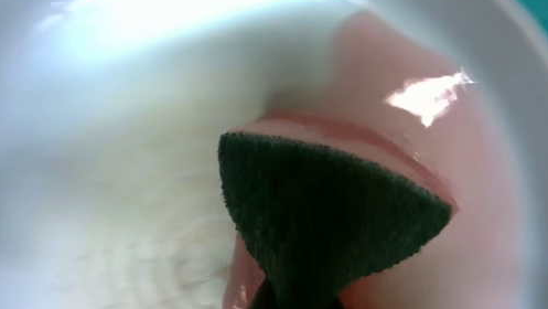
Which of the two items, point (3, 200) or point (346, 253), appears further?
point (3, 200)

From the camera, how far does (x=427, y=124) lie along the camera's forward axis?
0.305 ft

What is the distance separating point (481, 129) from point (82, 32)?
10.9 cm

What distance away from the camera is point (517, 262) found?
9.5cm

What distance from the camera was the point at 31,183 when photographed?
0.10 meters

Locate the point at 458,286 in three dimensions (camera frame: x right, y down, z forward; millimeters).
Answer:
(54, 39, 101)

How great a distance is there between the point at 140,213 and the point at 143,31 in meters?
0.05

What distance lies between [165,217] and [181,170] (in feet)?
0.05

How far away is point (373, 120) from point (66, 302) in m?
0.10

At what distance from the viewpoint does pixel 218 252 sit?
102 mm

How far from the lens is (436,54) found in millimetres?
90

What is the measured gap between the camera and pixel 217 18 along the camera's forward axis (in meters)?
0.09

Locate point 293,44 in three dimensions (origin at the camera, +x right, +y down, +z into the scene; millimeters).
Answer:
(5, -28, 93)

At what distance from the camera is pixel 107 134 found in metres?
0.10

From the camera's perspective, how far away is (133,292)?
4.21 inches

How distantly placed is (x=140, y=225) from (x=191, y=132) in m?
0.03

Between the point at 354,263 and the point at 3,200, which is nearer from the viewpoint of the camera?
the point at 354,263

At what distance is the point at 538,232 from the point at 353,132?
0.191 feet

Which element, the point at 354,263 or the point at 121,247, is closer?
the point at 354,263

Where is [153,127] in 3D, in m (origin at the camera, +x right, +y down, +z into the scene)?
(-0.033, -0.007, 0.100)

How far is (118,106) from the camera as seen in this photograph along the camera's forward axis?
10.0 centimetres
